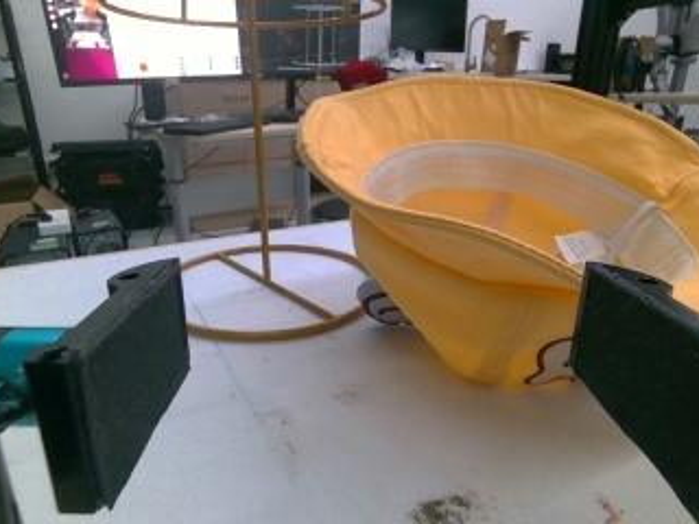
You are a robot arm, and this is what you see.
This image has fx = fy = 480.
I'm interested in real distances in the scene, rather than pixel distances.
As the crow flies, the point at [429, 182] to the point at [588, 84] is 1356 mm.
The z-distance from the camera to the point at [527, 271] is 153 mm.
In this image, the point at [409, 232] is behind the point at [697, 439] by roughly 96 mm.
The point at [195, 315] sits 294 mm from the camera.
The point at [588, 84] is at a depth of 1392 mm.
The point at [468, 51] lies at a distance from the point at [409, 232] of about 3768 mm.
Comparing the point at [468, 51] and the point at [429, 182], the more distant object is the point at [468, 51].
